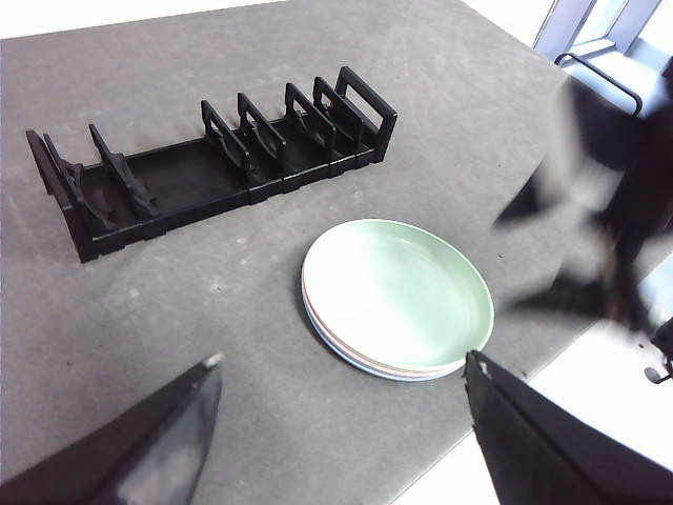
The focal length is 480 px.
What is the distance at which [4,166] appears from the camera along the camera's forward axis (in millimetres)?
536

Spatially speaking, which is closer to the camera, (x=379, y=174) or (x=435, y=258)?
(x=435, y=258)

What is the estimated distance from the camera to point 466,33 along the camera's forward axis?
999 mm

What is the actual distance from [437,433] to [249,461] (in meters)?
0.17

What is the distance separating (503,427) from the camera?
0.319ft

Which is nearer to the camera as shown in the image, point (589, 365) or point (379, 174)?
point (589, 365)

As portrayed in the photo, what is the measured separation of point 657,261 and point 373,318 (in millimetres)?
437

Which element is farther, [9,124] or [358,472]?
[9,124]

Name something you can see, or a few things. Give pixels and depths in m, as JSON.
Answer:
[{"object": "rack", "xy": [303, 154], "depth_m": 0.640}]

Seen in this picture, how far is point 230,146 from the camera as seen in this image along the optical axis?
0.57 meters

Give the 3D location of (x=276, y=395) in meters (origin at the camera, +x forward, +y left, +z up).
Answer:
(0.434, 0.062, -0.129)

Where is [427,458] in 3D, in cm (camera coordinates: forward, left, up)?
(42.5, -7.3, -18.2)

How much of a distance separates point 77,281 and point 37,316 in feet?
0.15

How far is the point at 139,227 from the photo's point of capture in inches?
19.51

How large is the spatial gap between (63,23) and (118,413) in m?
0.62

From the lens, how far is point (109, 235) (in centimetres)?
47.9

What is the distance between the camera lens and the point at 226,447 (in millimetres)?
397

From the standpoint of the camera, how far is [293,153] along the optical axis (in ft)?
2.09
